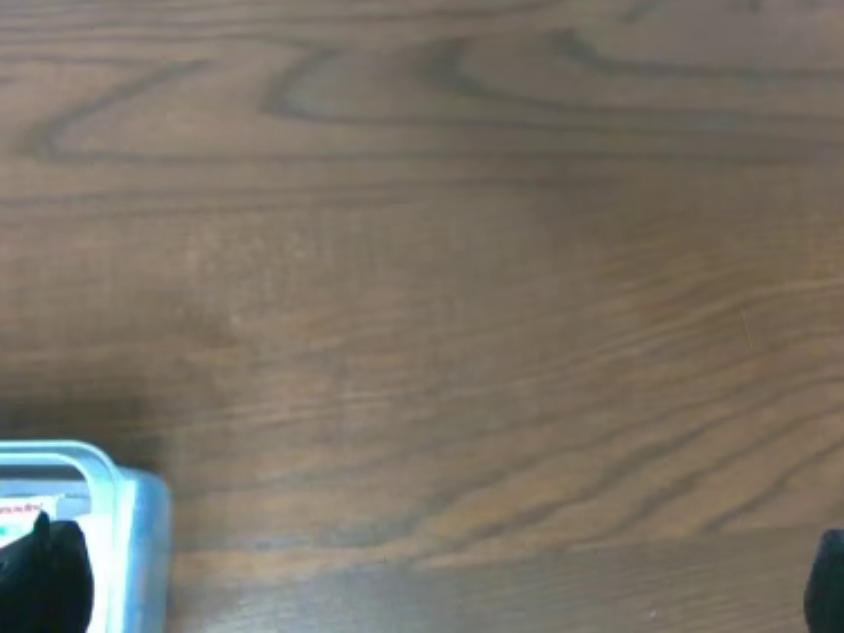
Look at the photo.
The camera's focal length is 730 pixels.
Does the container near (111, 497) lie on the left-hand or right-hand side of the gripper? left
